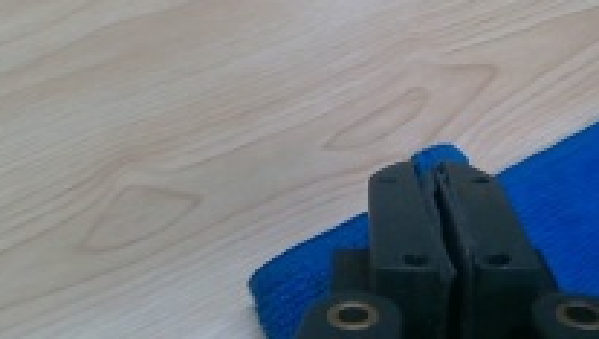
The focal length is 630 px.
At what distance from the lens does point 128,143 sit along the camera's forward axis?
6.96 inches

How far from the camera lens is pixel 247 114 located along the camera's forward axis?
7.18 inches

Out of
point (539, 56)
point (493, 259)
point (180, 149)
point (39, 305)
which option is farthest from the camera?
point (539, 56)

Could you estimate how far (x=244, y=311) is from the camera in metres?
0.157

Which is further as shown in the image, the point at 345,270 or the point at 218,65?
the point at 218,65

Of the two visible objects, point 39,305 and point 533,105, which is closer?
point 39,305

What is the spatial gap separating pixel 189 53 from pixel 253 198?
5.1 centimetres

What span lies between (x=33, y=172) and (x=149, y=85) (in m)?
0.039

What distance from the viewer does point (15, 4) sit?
19.7 cm

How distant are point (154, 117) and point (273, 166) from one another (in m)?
0.036

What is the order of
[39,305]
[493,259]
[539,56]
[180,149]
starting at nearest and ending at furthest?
[493,259], [39,305], [180,149], [539,56]

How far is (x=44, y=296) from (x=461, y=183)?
10.6cm

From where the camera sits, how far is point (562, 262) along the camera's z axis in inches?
6.38

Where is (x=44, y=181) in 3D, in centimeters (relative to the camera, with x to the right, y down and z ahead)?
(-6.6, 0.3, 17.1)

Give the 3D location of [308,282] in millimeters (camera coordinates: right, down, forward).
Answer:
(2, 25, 138)

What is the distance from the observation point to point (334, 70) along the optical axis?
191 millimetres

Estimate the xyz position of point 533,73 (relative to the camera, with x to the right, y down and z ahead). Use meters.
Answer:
(0.074, -0.030, 0.193)

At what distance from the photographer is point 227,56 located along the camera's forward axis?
0.628 ft

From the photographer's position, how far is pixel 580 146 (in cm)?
17.9

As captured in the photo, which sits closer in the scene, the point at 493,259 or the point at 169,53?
the point at 493,259

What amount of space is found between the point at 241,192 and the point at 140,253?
0.098 ft

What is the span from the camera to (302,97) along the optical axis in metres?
0.186

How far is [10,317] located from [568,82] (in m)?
0.170
